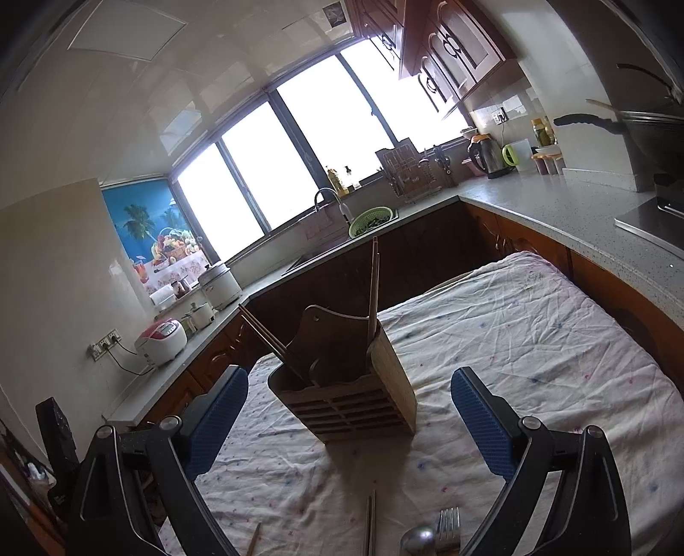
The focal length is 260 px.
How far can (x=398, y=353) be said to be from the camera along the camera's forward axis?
0.461 m

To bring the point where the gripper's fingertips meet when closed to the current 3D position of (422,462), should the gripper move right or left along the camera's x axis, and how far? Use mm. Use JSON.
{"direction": "right", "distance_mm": 84}

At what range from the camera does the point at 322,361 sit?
0.298 m

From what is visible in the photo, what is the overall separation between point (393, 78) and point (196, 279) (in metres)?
2.443

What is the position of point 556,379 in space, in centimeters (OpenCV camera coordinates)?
(25.0, 10.3, 22.9)

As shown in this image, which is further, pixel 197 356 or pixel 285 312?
pixel 285 312

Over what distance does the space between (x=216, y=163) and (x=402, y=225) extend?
6.277ft

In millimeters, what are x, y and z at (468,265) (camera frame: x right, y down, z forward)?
(671, -152, 1348)

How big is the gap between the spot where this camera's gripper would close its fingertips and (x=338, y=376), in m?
0.186

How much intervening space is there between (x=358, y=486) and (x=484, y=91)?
1735 millimetres

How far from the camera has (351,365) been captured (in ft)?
1.026

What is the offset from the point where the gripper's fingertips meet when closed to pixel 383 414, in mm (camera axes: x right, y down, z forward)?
(41, 105, 154)

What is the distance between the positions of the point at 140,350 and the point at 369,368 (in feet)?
4.939

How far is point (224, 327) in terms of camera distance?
1.391 meters

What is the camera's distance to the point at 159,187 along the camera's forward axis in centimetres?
194.2

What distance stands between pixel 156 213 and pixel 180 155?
0.654 meters

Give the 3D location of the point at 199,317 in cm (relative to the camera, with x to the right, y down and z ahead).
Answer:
(-93.8, 15.3, 147.9)

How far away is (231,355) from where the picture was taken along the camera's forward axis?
1362 mm

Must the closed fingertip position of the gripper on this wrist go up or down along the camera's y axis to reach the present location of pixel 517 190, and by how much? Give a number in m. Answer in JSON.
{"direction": "up", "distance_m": 0.416}

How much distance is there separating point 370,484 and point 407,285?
1.295 m

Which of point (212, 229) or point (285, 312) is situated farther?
point (212, 229)

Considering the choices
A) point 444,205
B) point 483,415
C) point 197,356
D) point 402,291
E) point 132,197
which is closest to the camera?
point 483,415

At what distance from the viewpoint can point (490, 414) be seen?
0.240 ft

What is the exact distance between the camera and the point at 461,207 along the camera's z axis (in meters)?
1.226

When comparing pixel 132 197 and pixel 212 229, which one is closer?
pixel 132 197

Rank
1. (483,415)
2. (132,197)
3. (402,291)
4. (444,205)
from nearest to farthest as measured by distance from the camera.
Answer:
(483,415) → (444,205) → (402,291) → (132,197)

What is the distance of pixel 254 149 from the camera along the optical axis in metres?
1.989
